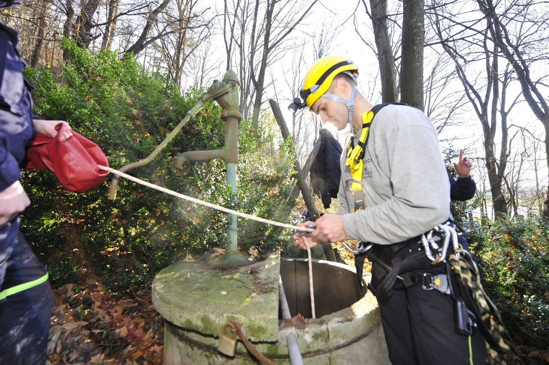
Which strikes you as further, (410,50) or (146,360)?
(410,50)

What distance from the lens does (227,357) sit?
174 centimetres

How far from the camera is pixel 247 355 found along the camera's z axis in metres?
1.71

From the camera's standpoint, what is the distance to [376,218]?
1.56 m

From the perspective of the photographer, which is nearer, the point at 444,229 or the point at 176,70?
the point at 444,229

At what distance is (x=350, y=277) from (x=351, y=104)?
172 cm

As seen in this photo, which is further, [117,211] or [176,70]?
[176,70]

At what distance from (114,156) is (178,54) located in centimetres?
1099

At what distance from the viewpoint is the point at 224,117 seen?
2.68 metres

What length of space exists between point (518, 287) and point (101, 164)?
401 centimetres

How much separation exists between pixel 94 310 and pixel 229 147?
2.56 metres

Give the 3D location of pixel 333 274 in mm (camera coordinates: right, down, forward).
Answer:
(609, 958, 2904)

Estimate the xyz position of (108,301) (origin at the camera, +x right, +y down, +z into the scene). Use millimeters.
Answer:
(-2068, 1482, 3479)

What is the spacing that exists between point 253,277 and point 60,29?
918 centimetres

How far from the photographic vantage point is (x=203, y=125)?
3477mm

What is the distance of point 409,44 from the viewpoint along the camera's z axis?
3.89 m

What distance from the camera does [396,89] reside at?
4.42 metres

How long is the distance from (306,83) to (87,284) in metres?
3.77

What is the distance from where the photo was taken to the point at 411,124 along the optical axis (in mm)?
1492

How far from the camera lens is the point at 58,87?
3.70 metres

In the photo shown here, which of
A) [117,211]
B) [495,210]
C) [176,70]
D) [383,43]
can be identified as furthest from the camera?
[176,70]

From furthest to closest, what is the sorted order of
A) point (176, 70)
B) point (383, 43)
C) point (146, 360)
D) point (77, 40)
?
point (176, 70), point (77, 40), point (383, 43), point (146, 360)

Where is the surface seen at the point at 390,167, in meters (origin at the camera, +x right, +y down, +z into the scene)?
(0.64, -0.08, 1.53)
